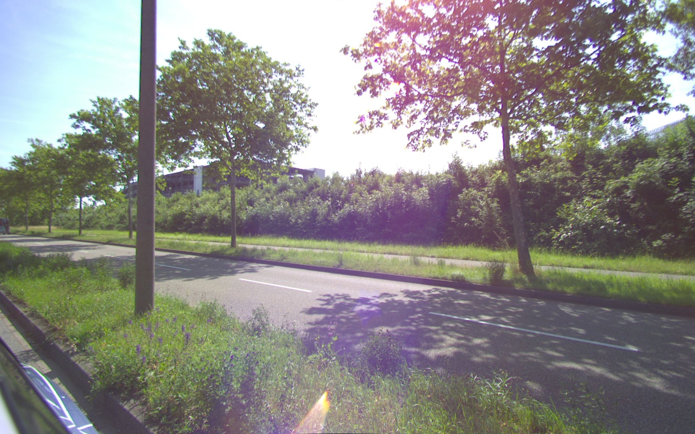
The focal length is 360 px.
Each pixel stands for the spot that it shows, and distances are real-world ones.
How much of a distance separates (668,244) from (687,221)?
2.49 meters

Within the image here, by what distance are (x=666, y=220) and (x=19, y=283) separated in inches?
944

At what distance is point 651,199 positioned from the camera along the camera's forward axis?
1822 centimetres

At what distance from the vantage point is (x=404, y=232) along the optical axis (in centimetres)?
2513

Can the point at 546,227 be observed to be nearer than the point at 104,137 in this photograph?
Yes

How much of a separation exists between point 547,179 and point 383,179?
1425cm

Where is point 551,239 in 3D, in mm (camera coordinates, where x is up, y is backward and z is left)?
(-1197, -18865, -10949)

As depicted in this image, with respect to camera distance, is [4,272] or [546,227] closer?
[4,272]

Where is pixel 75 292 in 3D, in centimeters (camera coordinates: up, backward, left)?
(-125, -605, 447)

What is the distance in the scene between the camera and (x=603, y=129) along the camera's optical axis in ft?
39.4

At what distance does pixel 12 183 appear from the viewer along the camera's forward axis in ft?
151

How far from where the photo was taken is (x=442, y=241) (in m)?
23.0

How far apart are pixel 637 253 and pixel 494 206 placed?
6.78 metres

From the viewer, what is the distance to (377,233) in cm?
2560

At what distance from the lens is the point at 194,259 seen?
1692 cm

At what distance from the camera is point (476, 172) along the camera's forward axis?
2768 cm

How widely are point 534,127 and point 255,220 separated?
2674cm

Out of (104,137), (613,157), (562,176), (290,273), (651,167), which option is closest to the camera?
(290,273)

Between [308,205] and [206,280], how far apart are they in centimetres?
2424

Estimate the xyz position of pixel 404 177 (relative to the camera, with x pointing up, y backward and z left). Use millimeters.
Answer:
(2974, -28779, -5000)

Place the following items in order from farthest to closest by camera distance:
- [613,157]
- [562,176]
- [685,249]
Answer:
[613,157] → [562,176] → [685,249]

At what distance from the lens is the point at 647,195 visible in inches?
721
